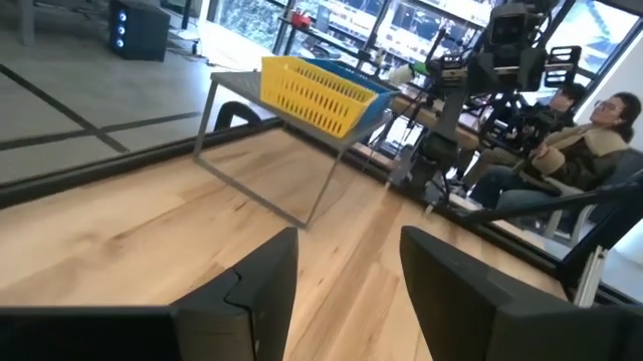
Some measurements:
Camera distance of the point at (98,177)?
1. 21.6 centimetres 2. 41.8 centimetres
2
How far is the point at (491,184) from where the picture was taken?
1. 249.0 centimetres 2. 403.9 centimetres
1
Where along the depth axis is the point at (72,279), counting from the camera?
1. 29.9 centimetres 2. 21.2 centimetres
1
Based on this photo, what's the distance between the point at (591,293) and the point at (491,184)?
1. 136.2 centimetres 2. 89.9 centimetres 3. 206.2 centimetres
3
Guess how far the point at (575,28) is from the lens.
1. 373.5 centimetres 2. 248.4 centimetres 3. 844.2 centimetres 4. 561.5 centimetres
1
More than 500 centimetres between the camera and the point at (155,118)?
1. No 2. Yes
1
